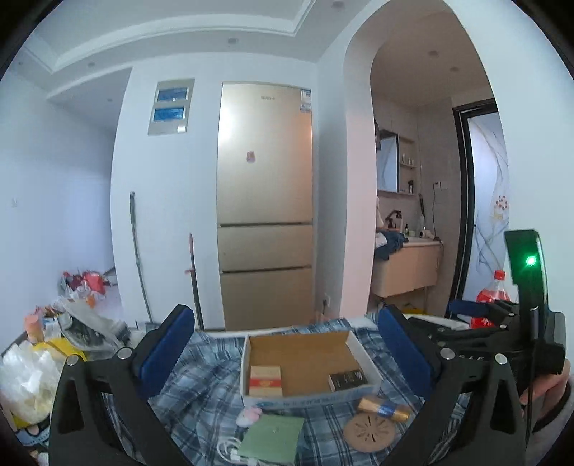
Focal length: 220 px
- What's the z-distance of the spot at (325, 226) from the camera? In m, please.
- about 1.667 m
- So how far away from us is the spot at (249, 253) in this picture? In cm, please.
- about 116.3 cm
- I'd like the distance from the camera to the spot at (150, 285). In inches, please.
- about 59.4 in
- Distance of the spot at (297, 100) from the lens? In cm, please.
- about 108.9 cm
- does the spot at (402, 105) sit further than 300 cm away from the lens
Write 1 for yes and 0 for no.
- 0
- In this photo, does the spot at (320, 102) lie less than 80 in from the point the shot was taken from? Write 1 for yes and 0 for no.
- 1
